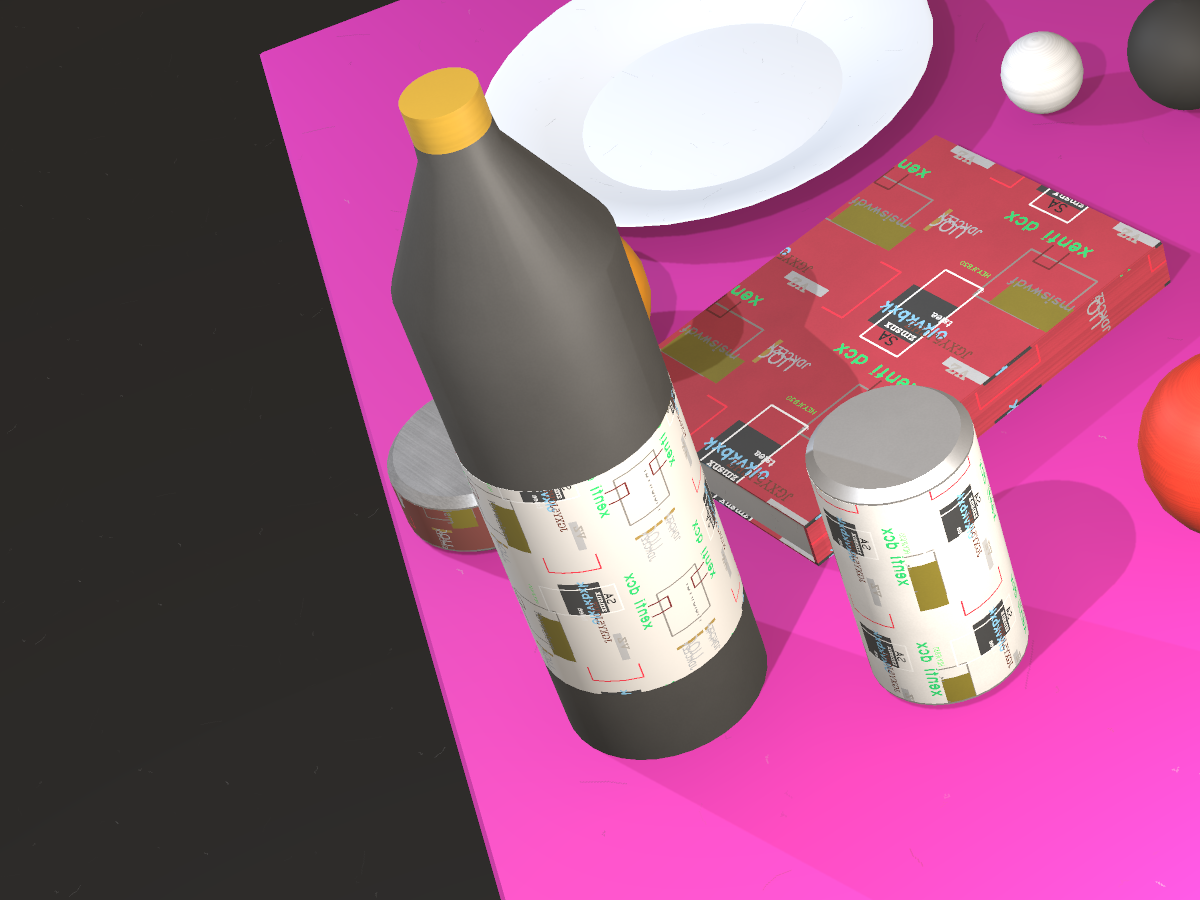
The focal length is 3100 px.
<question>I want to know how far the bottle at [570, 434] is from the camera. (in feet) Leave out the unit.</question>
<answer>4</answer>
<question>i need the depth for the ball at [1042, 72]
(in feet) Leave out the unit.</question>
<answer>5</answer>
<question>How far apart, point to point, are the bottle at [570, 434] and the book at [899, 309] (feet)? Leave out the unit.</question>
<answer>1</answer>
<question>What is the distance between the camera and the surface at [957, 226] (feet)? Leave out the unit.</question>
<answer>5</answer>
